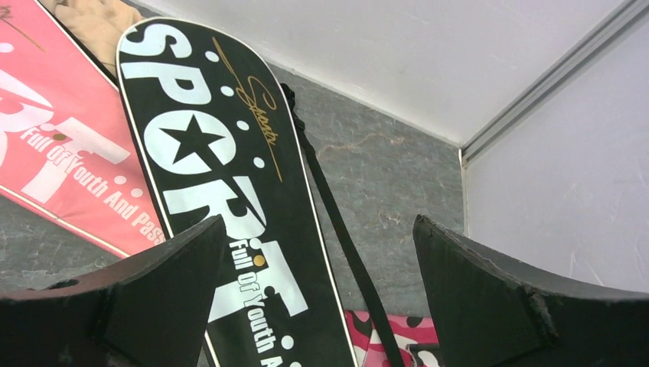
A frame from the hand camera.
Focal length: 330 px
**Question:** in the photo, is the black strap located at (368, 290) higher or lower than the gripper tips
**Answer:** Lower.

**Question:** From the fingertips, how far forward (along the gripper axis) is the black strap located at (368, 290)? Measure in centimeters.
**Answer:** 8.2 centimeters.

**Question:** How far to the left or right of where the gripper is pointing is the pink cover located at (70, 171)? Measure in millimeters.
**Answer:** Left: 271 millimeters.

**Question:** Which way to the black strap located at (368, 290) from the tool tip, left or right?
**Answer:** Right.

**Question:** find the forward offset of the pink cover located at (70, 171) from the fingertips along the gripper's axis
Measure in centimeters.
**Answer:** 15.3 centimeters.

